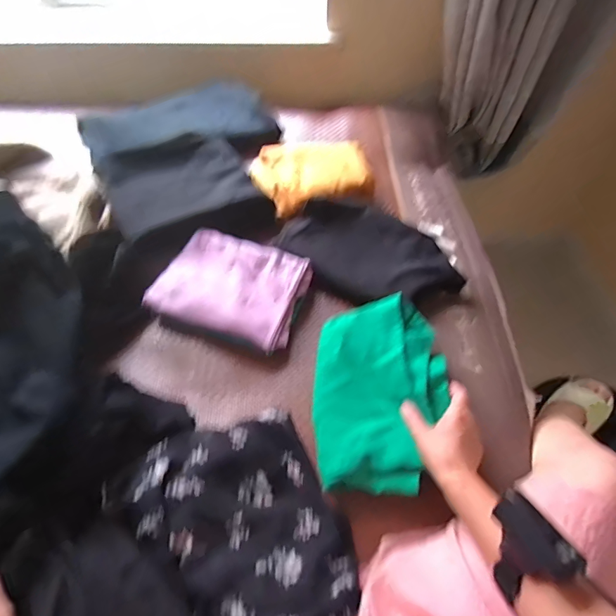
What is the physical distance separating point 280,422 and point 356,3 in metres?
0.880

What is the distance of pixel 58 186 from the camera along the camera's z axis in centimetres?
83.3

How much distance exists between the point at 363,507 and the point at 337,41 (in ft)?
3.164

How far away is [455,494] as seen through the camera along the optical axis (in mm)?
443

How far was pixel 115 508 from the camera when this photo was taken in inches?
18.46

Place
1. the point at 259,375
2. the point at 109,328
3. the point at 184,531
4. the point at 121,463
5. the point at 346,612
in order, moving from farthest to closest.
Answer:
the point at 109,328
the point at 259,375
the point at 121,463
the point at 184,531
the point at 346,612

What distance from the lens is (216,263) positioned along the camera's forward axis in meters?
0.688

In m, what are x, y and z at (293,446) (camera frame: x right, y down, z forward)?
(-0.018, 0.177, 0.543)

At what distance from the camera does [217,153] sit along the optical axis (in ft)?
2.666

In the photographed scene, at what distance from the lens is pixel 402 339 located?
589 mm

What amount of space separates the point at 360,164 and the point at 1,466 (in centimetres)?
69.8

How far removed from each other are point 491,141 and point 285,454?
0.908m

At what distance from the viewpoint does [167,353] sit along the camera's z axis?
64.4 centimetres

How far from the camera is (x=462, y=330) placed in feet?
2.165

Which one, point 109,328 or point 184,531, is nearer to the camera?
point 184,531

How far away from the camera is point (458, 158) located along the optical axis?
1131 mm

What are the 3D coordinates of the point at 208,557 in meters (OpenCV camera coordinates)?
(-0.102, 0.257, 0.439)

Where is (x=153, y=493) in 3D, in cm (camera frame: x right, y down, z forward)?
(-16.6, 19.9, 45.9)

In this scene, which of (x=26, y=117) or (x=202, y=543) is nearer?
(x=202, y=543)

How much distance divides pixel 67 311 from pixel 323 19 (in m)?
0.865

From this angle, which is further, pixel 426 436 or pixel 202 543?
pixel 426 436

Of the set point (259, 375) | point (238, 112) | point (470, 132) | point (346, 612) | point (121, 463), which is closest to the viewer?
point (346, 612)

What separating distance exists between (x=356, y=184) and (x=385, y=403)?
0.412m
